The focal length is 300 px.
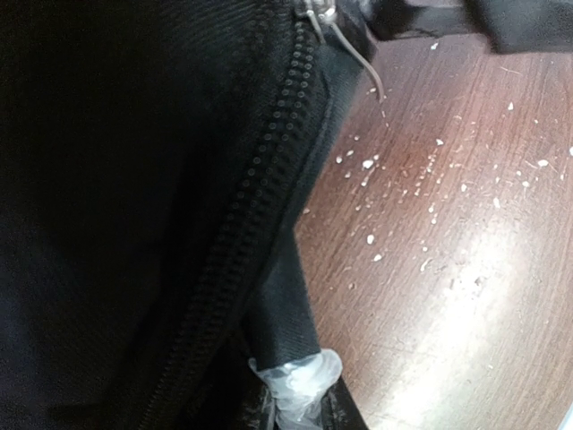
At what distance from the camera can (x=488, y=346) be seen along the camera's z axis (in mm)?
125

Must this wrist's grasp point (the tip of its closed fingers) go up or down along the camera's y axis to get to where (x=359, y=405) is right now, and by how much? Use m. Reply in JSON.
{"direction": "down", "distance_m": 0.038}

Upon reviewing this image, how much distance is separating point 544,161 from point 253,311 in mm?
186

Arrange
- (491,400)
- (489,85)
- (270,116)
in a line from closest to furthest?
(270,116) < (491,400) < (489,85)

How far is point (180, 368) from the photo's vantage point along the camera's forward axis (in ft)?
0.20

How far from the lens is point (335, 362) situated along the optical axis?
7.7 centimetres

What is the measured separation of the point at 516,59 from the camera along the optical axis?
0.504ft

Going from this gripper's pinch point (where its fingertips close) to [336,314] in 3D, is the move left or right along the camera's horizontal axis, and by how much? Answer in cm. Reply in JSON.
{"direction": "right", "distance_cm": 2.0}

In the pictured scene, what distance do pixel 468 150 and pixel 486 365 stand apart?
11.7 cm

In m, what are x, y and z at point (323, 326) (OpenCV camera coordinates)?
(0.015, 0.050, 0.142)

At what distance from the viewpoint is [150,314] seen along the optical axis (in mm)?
61

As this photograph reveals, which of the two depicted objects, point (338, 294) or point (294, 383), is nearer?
point (294, 383)

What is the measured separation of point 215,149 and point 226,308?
33 mm

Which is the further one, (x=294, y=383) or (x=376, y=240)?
(x=376, y=240)

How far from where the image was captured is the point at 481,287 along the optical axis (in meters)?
0.13

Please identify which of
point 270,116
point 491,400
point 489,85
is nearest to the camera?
point 270,116

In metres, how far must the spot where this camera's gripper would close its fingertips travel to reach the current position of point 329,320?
0.05

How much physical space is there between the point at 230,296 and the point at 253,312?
0.45 inches

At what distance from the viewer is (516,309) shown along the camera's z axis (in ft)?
0.41

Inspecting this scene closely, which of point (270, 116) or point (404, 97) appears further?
point (404, 97)

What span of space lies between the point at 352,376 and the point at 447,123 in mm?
148

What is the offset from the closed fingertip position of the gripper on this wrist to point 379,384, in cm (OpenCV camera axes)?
(4.1, 2.7, 3.8)

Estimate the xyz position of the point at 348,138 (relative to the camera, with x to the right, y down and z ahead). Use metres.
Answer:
(0.030, -0.047, 0.160)

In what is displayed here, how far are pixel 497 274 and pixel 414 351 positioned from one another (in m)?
0.06

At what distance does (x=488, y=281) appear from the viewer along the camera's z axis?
13.2 cm

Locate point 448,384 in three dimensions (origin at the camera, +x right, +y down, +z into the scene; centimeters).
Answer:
(7.8, 8.1, 12.4)

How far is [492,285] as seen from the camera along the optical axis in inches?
5.15
